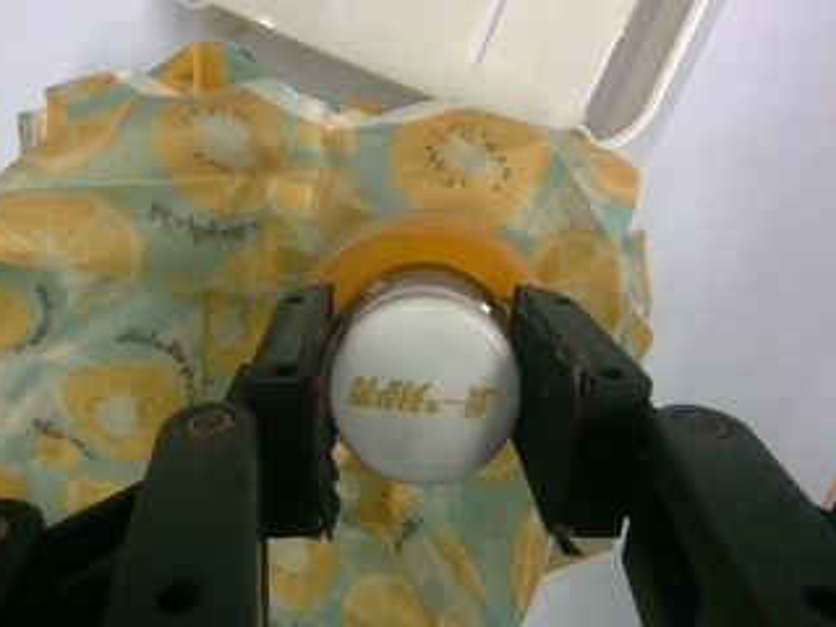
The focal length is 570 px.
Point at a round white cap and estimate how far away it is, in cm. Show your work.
Location: (421, 377)
Edges: (424, 286), (424, 482)
Size in the image = 482 - 286 = 196 px
Real size ≈ 3.2 cm
Distance = focal length × real size / size in the image = 570 × 3.2 / 196 = 9.3 cm
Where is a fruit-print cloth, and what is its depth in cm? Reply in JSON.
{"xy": [192, 176], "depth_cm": 16.8}
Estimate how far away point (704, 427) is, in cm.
7.0
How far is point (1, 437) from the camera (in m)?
0.190
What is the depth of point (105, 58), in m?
0.267
